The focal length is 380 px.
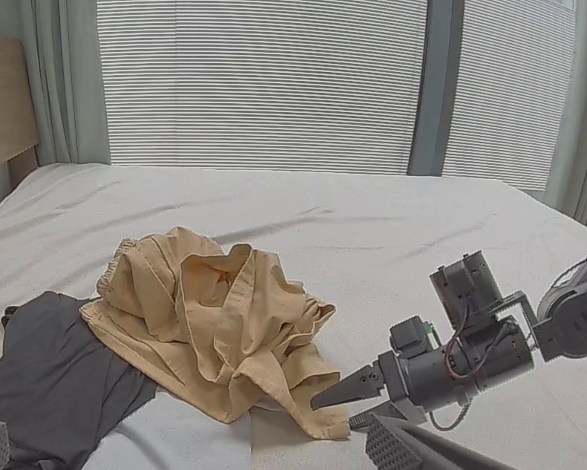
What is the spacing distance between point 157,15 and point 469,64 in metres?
1.316

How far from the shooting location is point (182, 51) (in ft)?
4.394

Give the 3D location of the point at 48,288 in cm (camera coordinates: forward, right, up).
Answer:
(53.4, -38.9, -8.9)

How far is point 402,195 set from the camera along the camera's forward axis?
1.299m

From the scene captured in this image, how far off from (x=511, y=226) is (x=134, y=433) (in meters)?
1.185

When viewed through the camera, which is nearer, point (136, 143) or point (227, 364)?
point (227, 364)

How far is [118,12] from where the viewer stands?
1.210 metres

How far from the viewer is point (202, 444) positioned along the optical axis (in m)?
0.355

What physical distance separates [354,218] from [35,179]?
3.228 ft

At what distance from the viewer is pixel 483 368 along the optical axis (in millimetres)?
324

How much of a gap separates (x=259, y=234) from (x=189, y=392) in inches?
19.65

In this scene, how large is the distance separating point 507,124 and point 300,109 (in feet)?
3.330

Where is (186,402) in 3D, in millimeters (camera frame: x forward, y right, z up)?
(392, -110, -185)

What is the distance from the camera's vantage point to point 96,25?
1.098 meters

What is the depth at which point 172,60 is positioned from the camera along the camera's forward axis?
52.73 inches

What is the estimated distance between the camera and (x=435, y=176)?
1705 mm

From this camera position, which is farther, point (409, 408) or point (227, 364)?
point (227, 364)

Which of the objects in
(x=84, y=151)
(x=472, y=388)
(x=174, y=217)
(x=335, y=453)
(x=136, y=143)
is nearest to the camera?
(x=472, y=388)

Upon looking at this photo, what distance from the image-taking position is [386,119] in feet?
5.564

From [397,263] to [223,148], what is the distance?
945mm

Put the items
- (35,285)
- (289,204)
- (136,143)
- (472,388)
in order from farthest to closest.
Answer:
(136,143) > (289,204) > (35,285) > (472,388)

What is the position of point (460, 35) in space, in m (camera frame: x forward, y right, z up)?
(1.485, 0.720, 0.793)

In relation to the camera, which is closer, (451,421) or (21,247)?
(451,421)
